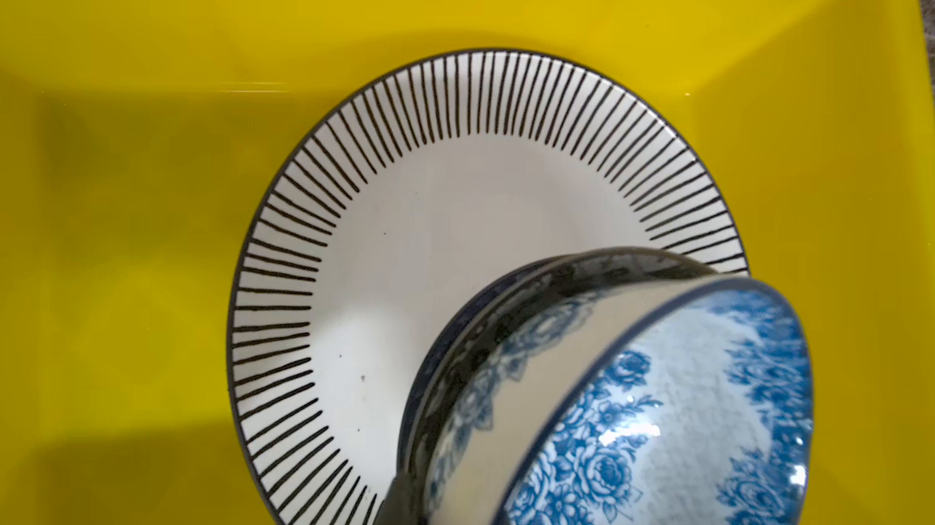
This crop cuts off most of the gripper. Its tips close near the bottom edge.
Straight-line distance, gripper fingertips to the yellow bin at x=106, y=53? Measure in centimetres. About 19.3 cm straight-line.
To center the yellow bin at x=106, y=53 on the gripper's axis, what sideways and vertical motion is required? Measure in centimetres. Shift 12.7 cm left and 8.5 cm up.
